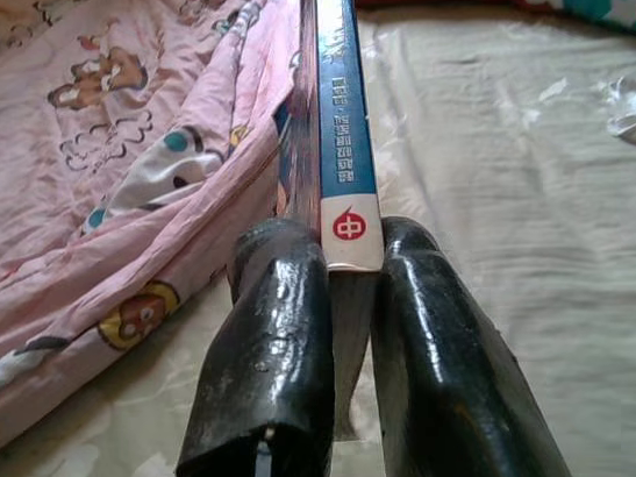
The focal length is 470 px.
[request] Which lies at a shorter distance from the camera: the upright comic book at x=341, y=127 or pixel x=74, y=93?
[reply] the upright comic book at x=341, y=127
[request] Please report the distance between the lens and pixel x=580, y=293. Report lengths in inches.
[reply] ~16.8 inches
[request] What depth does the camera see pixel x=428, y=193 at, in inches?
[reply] ~21.3 inches
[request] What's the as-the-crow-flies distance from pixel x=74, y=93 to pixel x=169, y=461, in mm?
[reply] ~685 millimetres
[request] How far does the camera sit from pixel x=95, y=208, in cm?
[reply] ~53.9 centimetres
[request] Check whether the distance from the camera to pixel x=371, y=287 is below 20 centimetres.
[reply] yes
